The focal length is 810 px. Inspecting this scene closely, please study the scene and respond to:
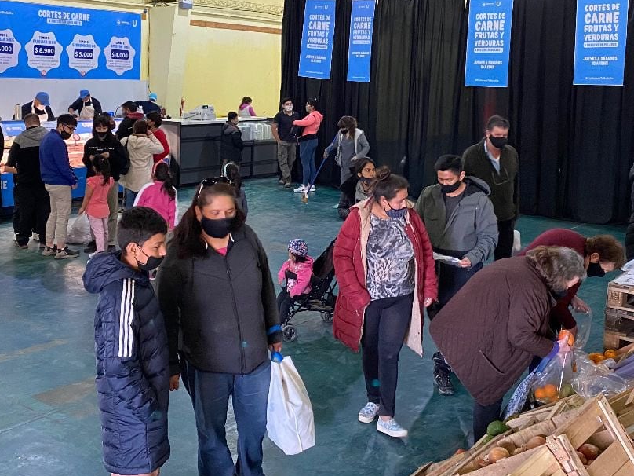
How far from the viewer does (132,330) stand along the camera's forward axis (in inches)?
113

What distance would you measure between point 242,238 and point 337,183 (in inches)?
401

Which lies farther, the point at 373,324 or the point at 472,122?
the point at 472,122

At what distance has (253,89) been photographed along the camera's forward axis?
20855 mm

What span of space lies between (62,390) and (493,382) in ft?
9.24

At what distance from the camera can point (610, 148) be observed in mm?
10442

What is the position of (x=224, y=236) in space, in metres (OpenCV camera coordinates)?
(-0.38, 0.00, 3.35)

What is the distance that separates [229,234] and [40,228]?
6014 millimetres

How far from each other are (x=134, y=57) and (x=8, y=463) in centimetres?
1373

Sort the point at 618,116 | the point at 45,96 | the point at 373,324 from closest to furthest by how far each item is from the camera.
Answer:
the point at 373,324
the point at 618,116
the point at 45,96

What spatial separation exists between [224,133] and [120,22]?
516cm

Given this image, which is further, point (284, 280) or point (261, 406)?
point (284, 280)

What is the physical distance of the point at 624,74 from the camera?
10157 millimetres

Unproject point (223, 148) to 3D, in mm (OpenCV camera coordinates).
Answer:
(-1488, -1430, 12939)

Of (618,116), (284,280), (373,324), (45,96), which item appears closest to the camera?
(373,324)

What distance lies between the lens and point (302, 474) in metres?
4.09

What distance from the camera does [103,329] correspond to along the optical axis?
9.38 ft

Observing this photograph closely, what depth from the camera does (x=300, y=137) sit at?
42.2 feet

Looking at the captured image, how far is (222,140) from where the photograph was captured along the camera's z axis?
12.9 metres

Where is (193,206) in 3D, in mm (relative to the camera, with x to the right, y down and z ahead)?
(-509, -131, 3363)

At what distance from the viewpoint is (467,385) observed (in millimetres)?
3747

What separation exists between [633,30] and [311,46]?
5.60 meters

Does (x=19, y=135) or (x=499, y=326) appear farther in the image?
(x=19, y=135)
